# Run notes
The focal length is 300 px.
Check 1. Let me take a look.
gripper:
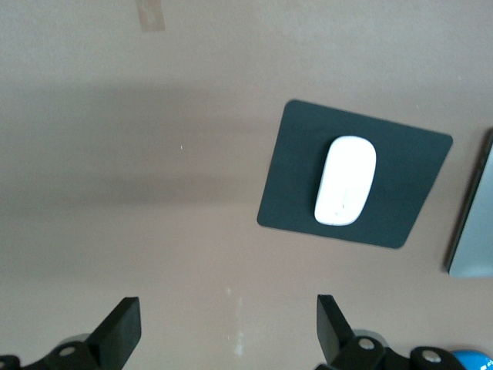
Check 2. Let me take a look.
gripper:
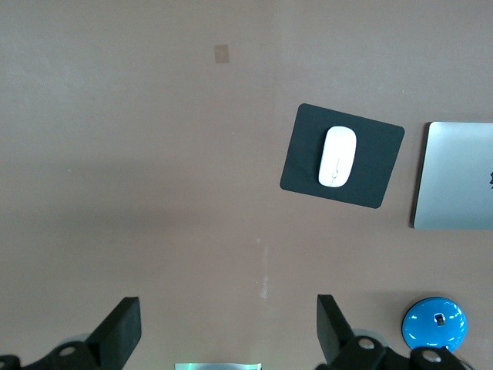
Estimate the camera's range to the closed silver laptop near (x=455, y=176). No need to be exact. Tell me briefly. Roughly 23 in.
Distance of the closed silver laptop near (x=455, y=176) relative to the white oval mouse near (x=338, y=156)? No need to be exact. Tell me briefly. It comes to 9 in.
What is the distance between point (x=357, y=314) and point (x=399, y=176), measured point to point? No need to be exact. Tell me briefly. My estimate is 12 in.
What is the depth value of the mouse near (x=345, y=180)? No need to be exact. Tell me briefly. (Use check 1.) Depth: 14 in.
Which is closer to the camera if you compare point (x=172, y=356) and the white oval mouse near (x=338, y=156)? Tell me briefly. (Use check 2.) It's the white oval mouse near (x=338, y=156).
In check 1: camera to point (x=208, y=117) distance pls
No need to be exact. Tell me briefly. I'd say 13 in.
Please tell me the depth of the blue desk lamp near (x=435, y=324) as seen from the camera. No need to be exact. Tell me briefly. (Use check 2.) Around 25 in.
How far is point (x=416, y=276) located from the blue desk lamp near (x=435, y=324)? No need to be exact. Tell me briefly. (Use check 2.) That's roughly 5 in.
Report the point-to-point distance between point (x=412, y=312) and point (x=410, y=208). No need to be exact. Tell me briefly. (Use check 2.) 9 in
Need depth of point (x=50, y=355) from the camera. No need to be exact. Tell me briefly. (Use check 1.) About 4 in.
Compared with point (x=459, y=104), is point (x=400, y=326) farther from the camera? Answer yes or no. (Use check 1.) Yes.
